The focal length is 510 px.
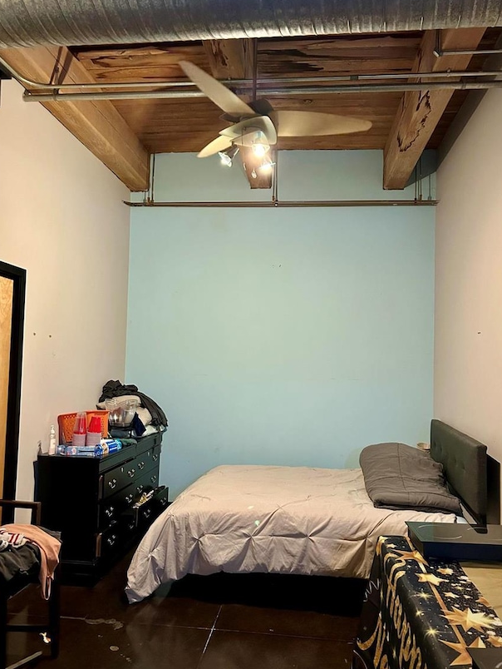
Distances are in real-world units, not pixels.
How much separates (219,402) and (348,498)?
1834 mm

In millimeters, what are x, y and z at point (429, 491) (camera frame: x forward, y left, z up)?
(3202, -1121, -985)

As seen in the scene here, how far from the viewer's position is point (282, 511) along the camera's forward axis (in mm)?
3091

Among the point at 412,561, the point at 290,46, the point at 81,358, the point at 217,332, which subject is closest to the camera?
the point at 412,561

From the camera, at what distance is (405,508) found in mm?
3087

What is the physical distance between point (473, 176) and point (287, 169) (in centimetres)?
185

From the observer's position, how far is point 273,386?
4794 millimetres

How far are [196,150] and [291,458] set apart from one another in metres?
3.07

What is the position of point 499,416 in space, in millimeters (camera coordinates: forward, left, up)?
(2940, -1434, -473)

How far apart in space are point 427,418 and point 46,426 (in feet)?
10.5

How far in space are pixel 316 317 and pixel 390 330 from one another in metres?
0.69

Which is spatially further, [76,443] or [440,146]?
[440,146]

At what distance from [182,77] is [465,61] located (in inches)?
73.8

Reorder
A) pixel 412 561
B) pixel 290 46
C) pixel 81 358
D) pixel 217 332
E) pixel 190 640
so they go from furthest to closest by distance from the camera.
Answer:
1. pixel 217 332
2. pixel 81 358
3. pixel 290 46
4. pixel 190 640
5. pixel 412 561

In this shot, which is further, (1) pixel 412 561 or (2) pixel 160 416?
(2) pixel 160 416

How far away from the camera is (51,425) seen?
3.56 m

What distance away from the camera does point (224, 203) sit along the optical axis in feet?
16.0

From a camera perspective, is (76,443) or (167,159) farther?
(167,159)

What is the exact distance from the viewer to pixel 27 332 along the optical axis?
10.7 feet

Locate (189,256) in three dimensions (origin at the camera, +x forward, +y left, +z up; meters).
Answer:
(4.95, 0.59, 0.75)

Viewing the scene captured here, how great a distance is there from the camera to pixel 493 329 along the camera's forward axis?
10.0 feet

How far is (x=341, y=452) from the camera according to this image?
4.68m

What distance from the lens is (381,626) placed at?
75.3 inches
